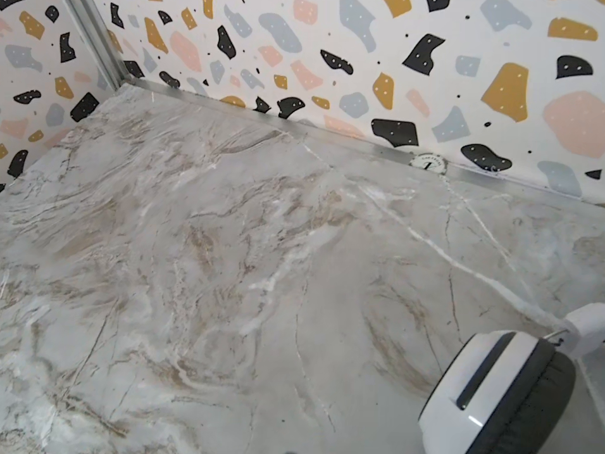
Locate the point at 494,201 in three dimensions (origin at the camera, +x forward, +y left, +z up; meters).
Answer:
(0.440, -0.181, 0.023)

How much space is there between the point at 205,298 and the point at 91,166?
1.014ft

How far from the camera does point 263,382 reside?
35.9cm

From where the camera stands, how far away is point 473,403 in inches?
9.51

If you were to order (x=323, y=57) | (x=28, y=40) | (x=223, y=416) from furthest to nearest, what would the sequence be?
1. (x=28, y=40)
2. (x=323, y=57)
3. (x=223, y=416)

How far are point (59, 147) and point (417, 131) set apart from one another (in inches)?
20.79

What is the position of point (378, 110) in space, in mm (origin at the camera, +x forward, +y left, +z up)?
(514, -83, 126)

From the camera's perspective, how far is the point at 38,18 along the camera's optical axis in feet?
2.076

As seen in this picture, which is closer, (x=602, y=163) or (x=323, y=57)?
(x=602, y=163)

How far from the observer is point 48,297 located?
17.79 inches

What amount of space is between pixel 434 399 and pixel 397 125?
12.83 inches

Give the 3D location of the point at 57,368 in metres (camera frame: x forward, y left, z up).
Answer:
(0.394, 0.245, -0.132)

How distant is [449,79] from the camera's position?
0.443 m

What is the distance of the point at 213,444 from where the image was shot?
13.10 inches

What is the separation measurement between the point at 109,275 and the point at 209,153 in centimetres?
19.9

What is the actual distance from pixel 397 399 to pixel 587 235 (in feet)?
0.713

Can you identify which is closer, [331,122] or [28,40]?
[331,122]

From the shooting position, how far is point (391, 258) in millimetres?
417

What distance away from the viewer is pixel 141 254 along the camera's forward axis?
1.540ft

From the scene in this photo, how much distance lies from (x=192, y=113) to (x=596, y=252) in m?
0.502

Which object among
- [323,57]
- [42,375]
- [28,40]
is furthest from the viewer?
[28,40]

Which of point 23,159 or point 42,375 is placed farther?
point 23,159

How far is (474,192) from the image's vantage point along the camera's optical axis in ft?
1.475
